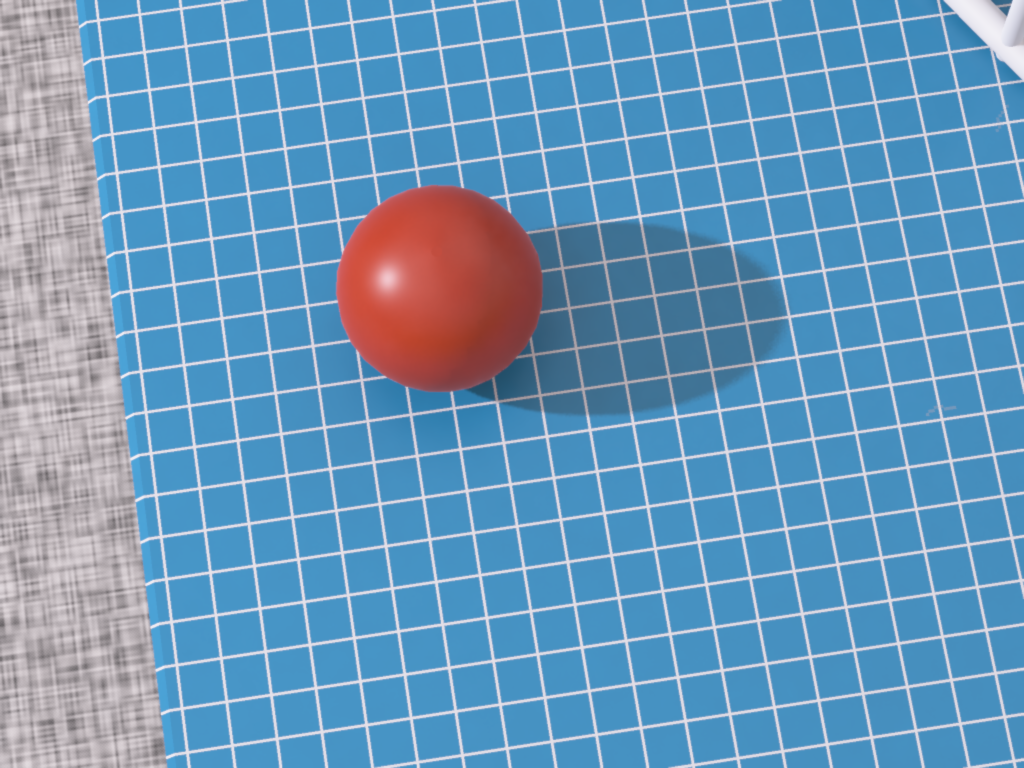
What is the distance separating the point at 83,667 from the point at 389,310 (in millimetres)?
924

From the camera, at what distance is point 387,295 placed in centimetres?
59.7

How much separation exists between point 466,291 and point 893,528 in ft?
0.343

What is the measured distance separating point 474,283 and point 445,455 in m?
0.047

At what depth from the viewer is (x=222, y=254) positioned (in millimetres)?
641

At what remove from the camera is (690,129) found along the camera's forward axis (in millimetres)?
650

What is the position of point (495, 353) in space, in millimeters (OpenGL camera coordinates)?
(-3, 6, -604)

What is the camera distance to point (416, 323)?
1.955 feet

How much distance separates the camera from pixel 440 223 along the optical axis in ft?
1.962

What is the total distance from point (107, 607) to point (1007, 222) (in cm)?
92.2

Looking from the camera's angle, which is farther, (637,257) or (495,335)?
(637,257)

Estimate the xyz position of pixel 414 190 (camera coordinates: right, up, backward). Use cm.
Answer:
(-2.0, 4.0, -60.9)

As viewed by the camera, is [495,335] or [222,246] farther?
[222,246]

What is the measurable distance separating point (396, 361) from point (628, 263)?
6.5cm

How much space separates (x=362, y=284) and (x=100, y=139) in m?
0.084

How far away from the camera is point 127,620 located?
1.495m

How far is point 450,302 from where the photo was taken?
594 millimetres

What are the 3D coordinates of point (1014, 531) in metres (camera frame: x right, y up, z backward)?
(0.105, -0.031, -0.620)

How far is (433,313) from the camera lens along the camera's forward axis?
0.595m

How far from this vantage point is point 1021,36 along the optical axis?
642 millimetres

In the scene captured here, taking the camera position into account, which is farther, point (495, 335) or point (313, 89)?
point (313, 89)
